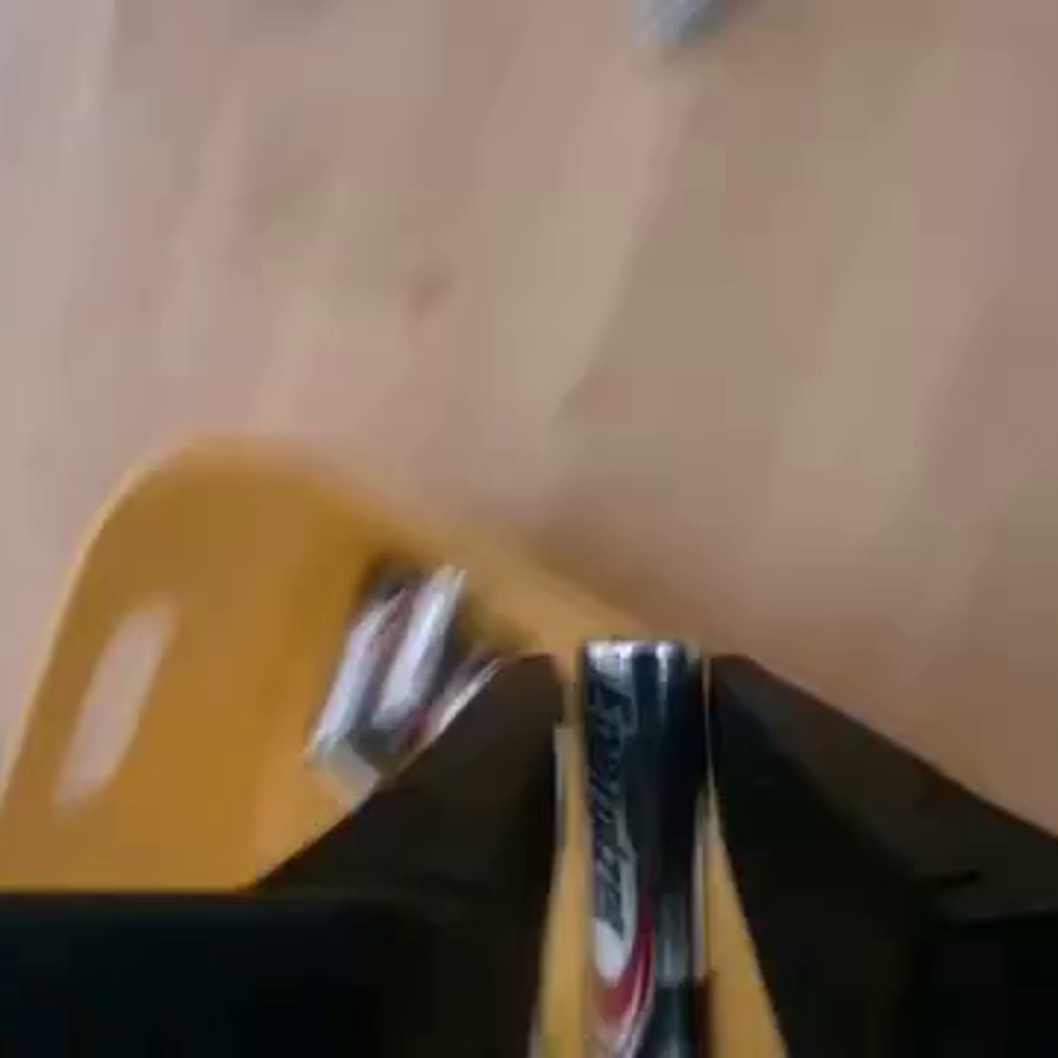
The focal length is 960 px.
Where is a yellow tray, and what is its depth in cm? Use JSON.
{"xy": [233, 548], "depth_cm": 19.7}
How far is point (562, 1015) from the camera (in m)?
0.219
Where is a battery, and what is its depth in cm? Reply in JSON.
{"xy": [639, 674], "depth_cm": 10.5}
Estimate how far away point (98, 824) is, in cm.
21.3
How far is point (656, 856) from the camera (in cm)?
10.5
